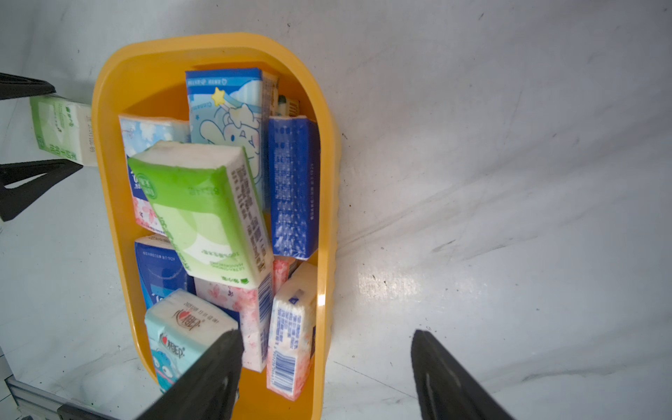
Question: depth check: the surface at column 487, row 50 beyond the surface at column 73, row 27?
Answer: No

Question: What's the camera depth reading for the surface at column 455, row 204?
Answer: 15.5 centimetres

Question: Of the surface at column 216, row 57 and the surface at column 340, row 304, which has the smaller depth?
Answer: The surface at column 216, row 57

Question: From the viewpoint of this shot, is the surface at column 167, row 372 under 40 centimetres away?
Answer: Yes

